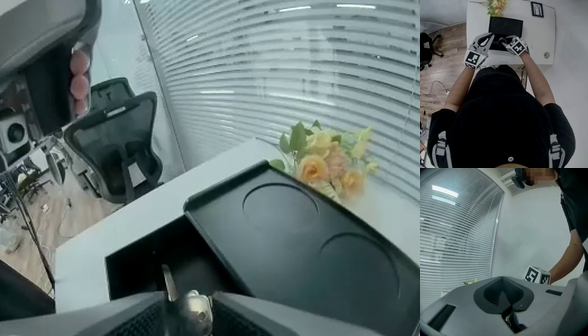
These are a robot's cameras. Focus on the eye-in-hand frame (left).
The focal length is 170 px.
1. What's the range from the camera to the surface at x=319, y=129? A rough figure will do. Reply in plain English.
It's about 29 centimeters away.
2. distance from the surface at x=239, y=60 to the surface at x=319, y=129? A rough figure will do. Reply in plain English.
I'd say 36 centimeters.
3. Roughly how much farther back than the surface at x=93, y=276 is the surface at x=272, y=102? A rough figure will do. Reply in plain English.
Close to 28 centimeters.
4. Give the depth of the surface at x=240, y=135 relative to the camera. A rough figure will do. Reply in plain English.
Its depth is about 66 centimeters.
